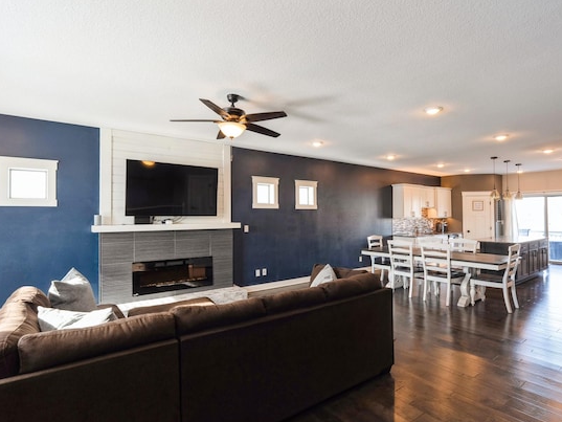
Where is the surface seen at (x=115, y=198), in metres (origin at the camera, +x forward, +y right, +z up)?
(4.46, -2.44, 0.19)

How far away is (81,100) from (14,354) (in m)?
2.91

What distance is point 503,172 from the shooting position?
29.8ft

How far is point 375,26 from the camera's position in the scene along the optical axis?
208 cm

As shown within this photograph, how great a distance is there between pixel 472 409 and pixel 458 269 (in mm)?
3658

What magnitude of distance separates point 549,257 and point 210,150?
32.7 feet

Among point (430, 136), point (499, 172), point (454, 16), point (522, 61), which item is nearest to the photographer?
point (454, 16)

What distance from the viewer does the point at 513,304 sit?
4.91 meters

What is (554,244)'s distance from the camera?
893 cm

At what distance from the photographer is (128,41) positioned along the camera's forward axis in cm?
223

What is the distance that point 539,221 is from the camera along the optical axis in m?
9.18

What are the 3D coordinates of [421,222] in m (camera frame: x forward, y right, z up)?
(9.01, 4.07, -0.33)

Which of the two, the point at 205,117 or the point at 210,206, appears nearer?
the point at 205,117

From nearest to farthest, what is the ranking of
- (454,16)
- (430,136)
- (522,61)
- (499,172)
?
(454,16), (522,61), (430,136), (499,172)

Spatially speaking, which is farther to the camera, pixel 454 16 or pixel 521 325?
pixel 521 325

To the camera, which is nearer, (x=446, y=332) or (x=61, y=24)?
(x=61, y=24)

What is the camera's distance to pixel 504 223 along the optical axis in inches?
378

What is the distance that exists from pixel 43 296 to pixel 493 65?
4140 mm

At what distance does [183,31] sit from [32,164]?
317 cm

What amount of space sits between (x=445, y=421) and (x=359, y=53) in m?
2.76

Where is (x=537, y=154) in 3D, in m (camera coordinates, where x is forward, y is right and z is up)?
(6.42, 5.27, 1.16)

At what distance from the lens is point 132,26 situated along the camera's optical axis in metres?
2.05

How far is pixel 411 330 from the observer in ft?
12.6
